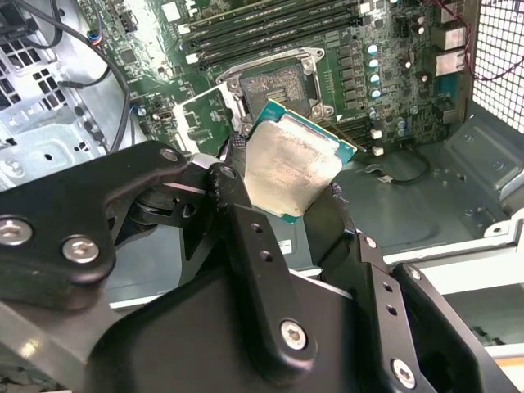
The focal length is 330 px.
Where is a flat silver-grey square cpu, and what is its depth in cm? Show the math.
Pixel: (294, 164)
Edges: (246, 142), (325, 187)
Size in the image = √((325 − 246)² + (187 − 142)²) = 91 px
True size ≈ 4.2 cm
Depth = focal length × true size ÷ size in the image = 330 × 4.2 ÷ 91 = 15.2 cm
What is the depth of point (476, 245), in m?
0.223
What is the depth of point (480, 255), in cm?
22.6
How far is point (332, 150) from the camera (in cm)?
14.0
